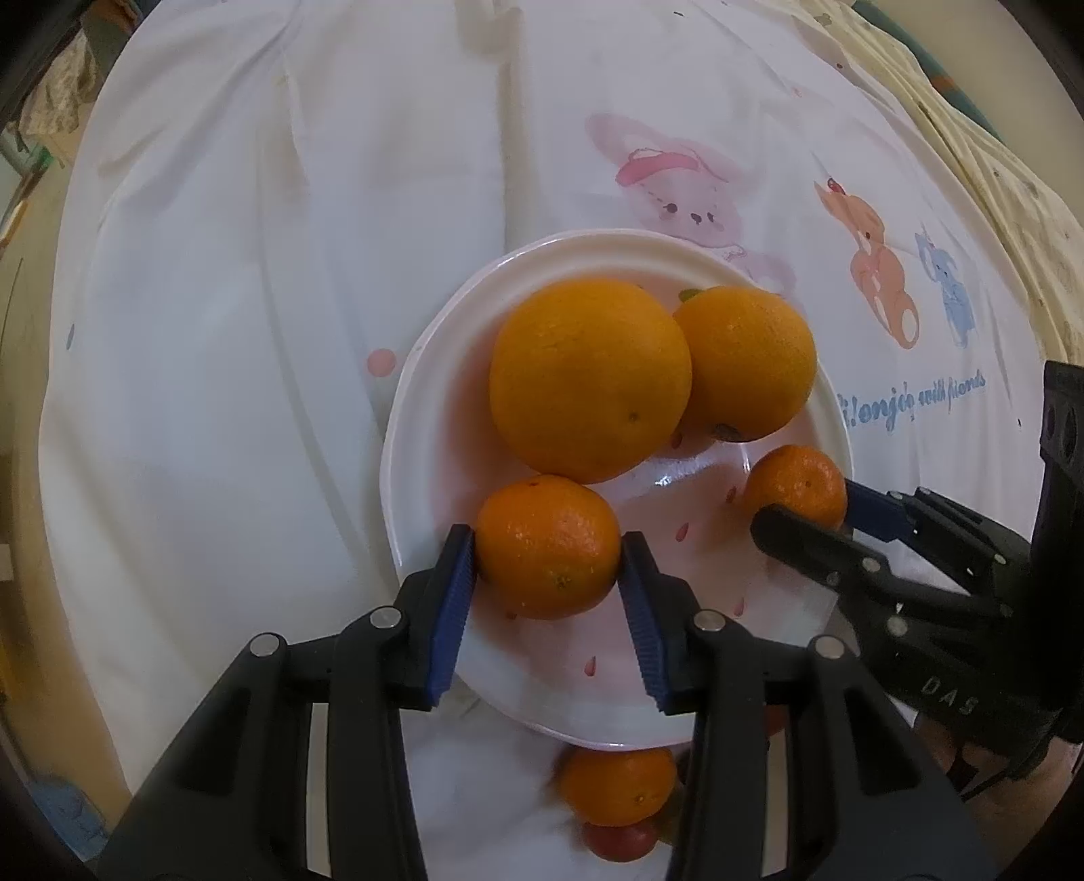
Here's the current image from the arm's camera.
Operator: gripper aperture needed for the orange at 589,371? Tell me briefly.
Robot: For the orange at 589,371, the width is 5.9 centimeters.
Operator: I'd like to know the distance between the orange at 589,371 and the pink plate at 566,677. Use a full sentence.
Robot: The orange at 589,371 and the pink plate at 566,677 sit about 10.2 centimeters from each other.
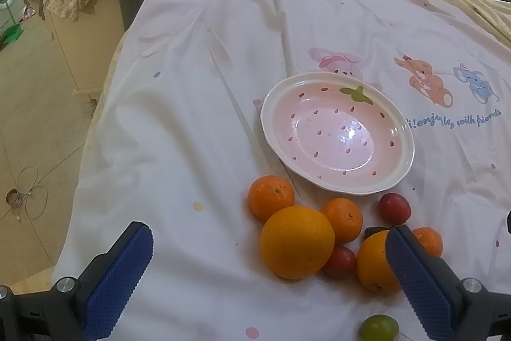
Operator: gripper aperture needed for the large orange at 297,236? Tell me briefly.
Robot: For the large orange at 297,236, the width is 6.1 centimeters.
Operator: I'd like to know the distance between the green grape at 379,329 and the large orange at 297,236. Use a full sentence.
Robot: The green grape at 379,329 and the large orange at 297,236 sit about 10.9 centimeters from each other.
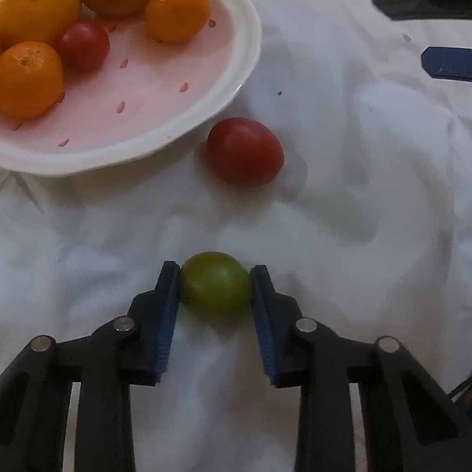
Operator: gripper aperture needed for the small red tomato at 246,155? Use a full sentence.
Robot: For the small red tomato at 246,155, the width is 3.8 centimeters.
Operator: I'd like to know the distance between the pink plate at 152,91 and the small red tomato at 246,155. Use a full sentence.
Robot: The pink plate at 152,91 and the small red tomato at 246,155 sit about 6.8 centimeters from each other.
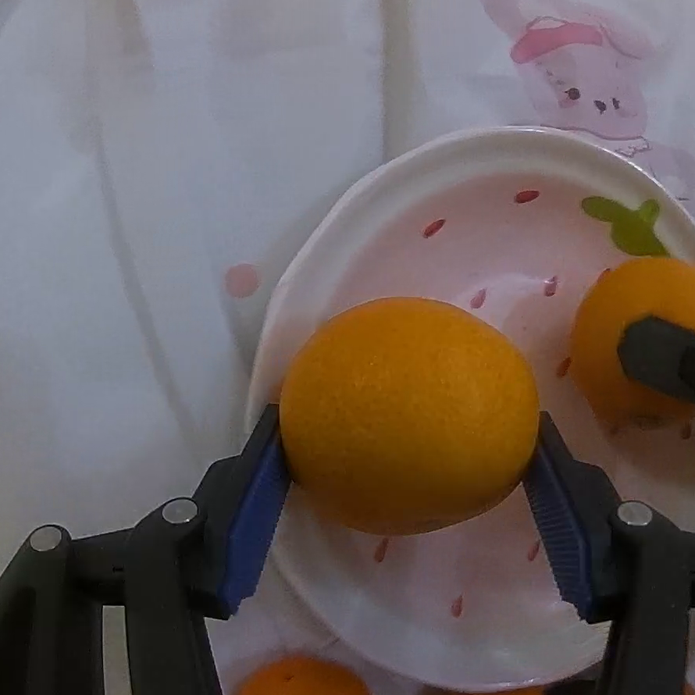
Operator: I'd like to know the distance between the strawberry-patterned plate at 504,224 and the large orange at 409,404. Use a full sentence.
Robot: The strawberry-patterned plate at 504,224 and the large orange at 409,404 sit about 9.7 centimeters from each other.
